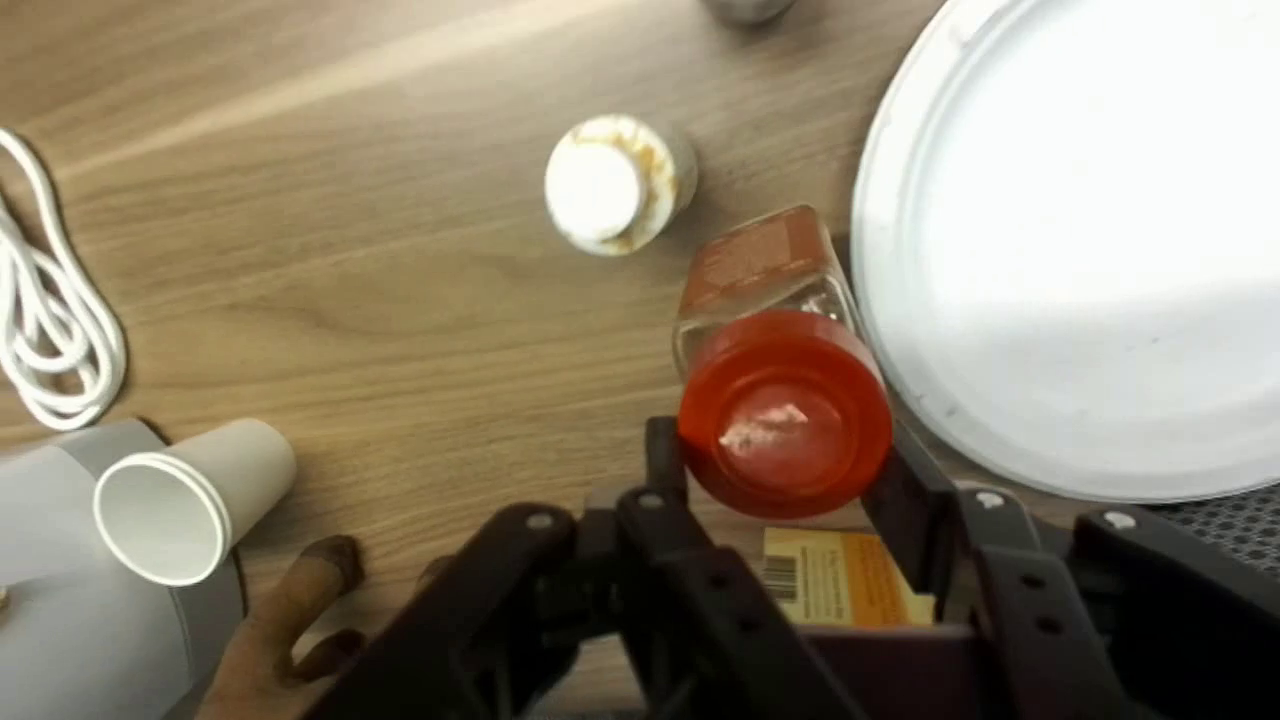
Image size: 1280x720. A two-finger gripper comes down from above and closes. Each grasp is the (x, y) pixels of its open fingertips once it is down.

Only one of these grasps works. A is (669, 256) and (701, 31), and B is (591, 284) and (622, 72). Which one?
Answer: B

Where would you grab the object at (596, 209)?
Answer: [[587, 84], [656, 277]]

